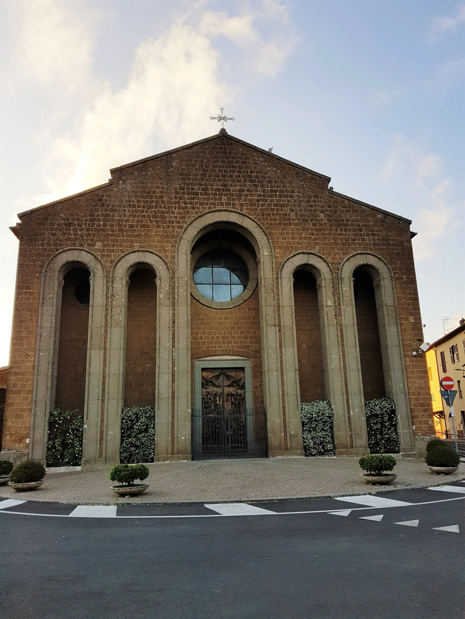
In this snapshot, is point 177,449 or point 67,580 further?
point 177,449

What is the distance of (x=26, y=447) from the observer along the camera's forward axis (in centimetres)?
1598

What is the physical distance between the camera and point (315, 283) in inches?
803

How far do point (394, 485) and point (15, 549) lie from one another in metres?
8.26

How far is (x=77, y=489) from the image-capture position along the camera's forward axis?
38.4 feet

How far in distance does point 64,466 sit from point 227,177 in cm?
1273

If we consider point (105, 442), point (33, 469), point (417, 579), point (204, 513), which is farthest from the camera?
point (105, 442)

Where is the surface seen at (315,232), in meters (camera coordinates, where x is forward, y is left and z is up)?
(19.34, -3.41, 3.19)

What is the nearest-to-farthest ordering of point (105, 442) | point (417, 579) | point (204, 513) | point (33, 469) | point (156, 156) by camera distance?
point (417, 579) < point (204, 513) < point (33, 469) < point (105, 442) < point (156, 156)

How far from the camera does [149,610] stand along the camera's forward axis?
12.3 feet

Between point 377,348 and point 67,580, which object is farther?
point 377,348

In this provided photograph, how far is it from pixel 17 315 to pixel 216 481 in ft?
32.4

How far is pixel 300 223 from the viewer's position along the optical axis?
19.4 meters

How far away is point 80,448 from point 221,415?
5306 mm

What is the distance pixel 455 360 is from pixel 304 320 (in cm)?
2599

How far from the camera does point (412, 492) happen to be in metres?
10.0

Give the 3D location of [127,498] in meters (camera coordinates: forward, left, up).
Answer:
(9.88, 2.21, -3.99)

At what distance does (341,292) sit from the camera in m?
18.7

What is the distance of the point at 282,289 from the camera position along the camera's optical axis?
1845cm

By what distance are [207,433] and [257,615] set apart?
1476 centimetres

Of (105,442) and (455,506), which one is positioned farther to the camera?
(105,442)

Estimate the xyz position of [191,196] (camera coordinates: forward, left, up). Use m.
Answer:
(19.09, 1.69, 4.62)

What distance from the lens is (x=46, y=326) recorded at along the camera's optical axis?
17031mm
